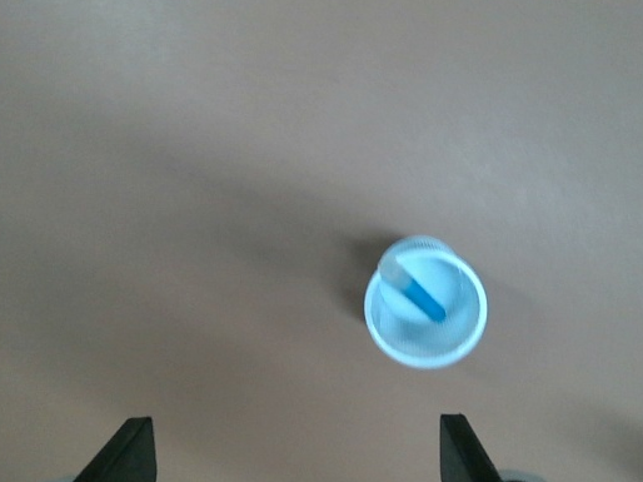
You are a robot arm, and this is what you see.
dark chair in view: False
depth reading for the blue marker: 38.5 cm
